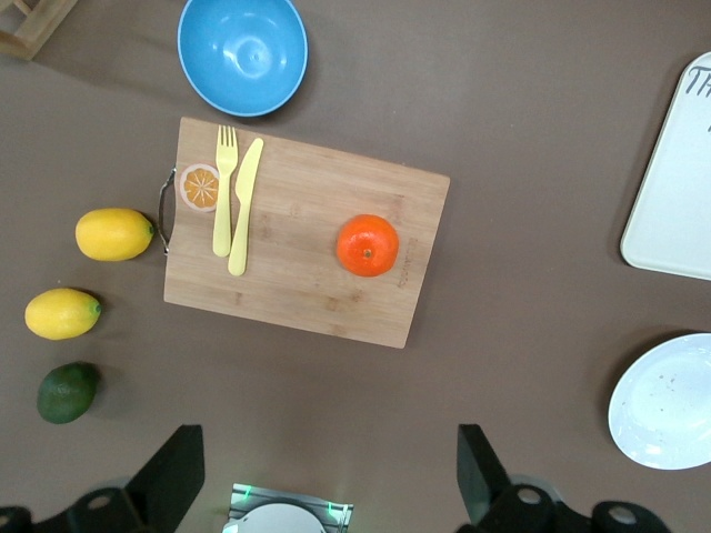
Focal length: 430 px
Under 50 cm from my fingertips to the orange at x=369, y=243? Write 1 for yes and 0 for no. 1
Sideways and up-down adjustment to point the claw at the cutting board at x=294, y=283? I need it in centimetres. Roughly is fine. 7 cm to the left and 1 cm up.
What is the projected distance from the fingertips to the cutting board at x=294, y=283 along the approach direction? I need it in centimetres. Roughly is fine. Still 40 cm.
